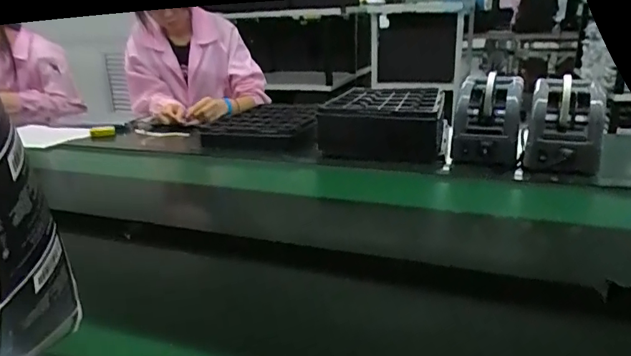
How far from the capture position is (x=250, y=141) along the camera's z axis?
1.04m

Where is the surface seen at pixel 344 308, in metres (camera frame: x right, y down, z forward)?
(0.034, 0.152, 0.557)

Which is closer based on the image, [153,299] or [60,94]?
[153,299]

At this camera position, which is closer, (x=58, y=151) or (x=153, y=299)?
(x=153, y=299)

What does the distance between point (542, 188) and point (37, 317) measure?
767mm

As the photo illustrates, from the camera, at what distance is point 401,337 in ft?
1.77

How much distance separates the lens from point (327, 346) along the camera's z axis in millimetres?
562

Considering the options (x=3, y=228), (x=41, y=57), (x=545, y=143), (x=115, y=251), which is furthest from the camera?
(x=41, y=57)

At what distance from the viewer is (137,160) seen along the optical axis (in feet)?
3.57

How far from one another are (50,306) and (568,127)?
2.701 feet

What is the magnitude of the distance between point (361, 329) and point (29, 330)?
35.4 centimetres

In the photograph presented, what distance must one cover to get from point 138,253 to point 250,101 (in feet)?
3.28

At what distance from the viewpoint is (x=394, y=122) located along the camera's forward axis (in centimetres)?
85.7

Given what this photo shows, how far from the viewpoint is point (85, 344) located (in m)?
0.44

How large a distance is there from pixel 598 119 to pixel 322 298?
0.55m

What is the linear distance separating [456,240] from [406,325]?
26.1 centimetres

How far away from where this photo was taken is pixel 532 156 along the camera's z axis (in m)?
0.82

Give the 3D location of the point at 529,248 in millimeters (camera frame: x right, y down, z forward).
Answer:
(371, 122, 830)

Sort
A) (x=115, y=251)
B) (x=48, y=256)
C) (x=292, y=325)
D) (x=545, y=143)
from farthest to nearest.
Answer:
(x=545, y=143) > (x=115, y=251) > (x=292, y=325) > (x=48, y=256)

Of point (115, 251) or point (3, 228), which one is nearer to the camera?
point (3, 228)

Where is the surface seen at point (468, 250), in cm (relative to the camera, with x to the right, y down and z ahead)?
(25.4, 11.9, 79.2)

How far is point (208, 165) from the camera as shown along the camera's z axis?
1.00 meters

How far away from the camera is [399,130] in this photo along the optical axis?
861mm
